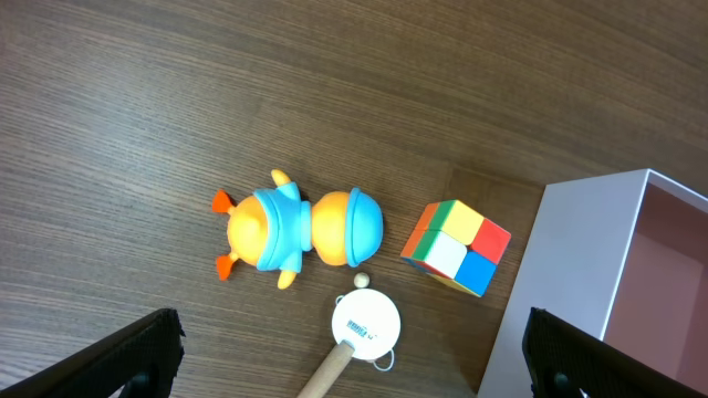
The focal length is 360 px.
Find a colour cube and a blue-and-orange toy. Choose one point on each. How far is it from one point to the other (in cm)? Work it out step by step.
Colour cube: pixel (456, 247), depth ≈ 24.3 cm
Blue-and-orange toy: pixel (277, 228), depth ≈ 22.2 cm
Difference in the image plane ≈ 11.7 cm
Depth difference = 24.3 - 22.2 = 2.1 cm
Straight-line distance = √(difference in the image plane² + depth difference²) = √(11.7² + 2.1²) = 11.9 cm
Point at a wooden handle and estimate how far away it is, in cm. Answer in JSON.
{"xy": [323, 379], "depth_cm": 25.3}
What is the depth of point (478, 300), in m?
0.30
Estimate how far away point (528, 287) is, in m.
0.28
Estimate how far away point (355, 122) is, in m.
0.29
